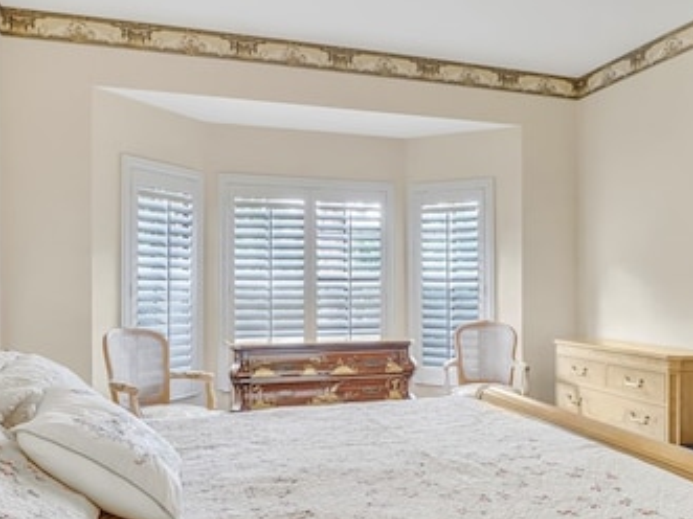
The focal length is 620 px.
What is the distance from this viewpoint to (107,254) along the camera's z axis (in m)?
4.04

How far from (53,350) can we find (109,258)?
2.14 feet

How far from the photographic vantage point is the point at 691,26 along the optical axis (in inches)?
144

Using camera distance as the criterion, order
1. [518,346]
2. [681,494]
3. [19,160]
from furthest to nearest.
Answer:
[518,346], [19,160], [681,494]

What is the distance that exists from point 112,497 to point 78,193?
295 cm

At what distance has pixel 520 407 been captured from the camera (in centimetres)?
263

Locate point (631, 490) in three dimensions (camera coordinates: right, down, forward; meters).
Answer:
(0.74, 0.60, 1.52)

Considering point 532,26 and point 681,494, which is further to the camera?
point 532,26

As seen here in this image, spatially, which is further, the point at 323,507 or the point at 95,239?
the point at 95,239

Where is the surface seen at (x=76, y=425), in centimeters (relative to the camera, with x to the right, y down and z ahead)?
(-57, 36, 135)

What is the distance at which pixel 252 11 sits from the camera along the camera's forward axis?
12.4ft

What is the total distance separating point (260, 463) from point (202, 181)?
10.4 feet

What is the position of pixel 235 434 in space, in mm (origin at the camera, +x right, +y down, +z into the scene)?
(-393, 631, 2224)

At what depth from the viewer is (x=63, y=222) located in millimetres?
3865

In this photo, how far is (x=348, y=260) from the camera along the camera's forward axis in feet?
16.3

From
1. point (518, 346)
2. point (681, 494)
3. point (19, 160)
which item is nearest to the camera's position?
point (681, 494)

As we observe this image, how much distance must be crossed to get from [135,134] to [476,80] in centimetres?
240

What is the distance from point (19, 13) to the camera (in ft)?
12.5

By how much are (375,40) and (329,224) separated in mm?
1440

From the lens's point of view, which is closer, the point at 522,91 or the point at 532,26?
the point at 532,26

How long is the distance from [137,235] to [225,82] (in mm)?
1144

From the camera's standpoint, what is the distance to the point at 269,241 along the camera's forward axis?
4.82m

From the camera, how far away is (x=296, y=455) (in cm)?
195
